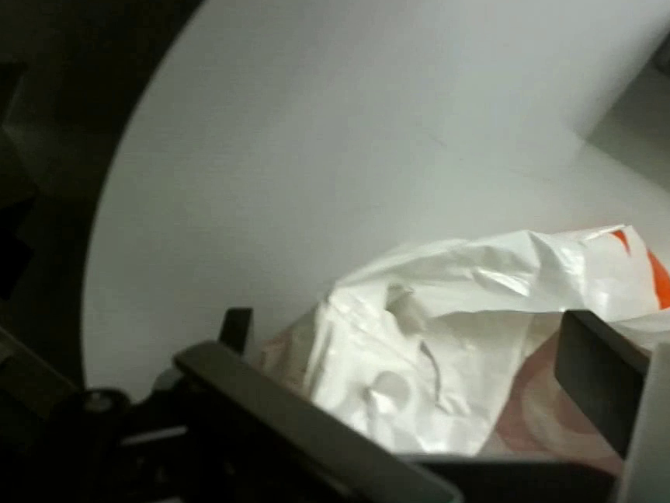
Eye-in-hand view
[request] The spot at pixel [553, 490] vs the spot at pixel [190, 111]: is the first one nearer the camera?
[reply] yep
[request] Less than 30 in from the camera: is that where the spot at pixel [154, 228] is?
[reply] yep
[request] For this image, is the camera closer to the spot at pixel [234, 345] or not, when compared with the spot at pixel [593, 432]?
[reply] yep
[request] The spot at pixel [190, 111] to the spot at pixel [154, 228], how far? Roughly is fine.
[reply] Measured point to point, the spot at pixel [190, 111] and the spot at pixel [154, 228] are 4 in apart.
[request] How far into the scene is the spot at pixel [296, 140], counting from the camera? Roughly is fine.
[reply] The camera is separated from the spot at pixel [296, 140] by 16 in.
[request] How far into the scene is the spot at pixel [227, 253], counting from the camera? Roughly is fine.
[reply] The distance from the camera to the spot at pixel [227, 253] is 17 in.
